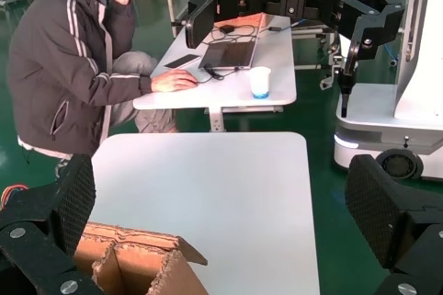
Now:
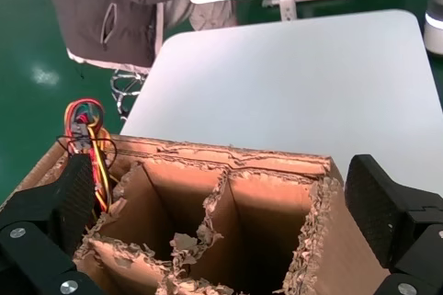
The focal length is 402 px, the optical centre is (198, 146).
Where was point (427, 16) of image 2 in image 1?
[335, 135]
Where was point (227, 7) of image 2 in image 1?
[168, 113]
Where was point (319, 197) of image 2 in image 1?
[166, 262]
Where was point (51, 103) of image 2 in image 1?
out of view
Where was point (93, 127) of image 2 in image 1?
hidden
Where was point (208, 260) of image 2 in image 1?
out of view
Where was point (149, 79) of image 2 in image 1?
hidden
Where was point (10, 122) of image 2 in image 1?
out of view
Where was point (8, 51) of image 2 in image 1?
out of view
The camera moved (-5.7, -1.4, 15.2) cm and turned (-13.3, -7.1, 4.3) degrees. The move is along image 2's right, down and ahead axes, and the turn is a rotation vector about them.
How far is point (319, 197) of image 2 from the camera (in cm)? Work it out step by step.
In image 1: (166, 262)
Lens distortion: small
Corrected for the turn = (166, 262) rotated by (13.3, 7.1, -4.3) degrees = (221, 166)
Disparity in x = 221 − 319 = -98 px
Pixels from centre = 221 − 198 = 23 px
Depth = (focal length × move right − pixels from centre × move ahead) / disparity = (402 × (-5.7) − 23 × 15.2) / (-98) = (-2291.4 − 349.6) / (-98) = -2641 / (-98) = 26.9 cm
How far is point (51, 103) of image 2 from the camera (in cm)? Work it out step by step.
In image 1: out of view, so can't triangulate
Depth ≈ 228.6 cm
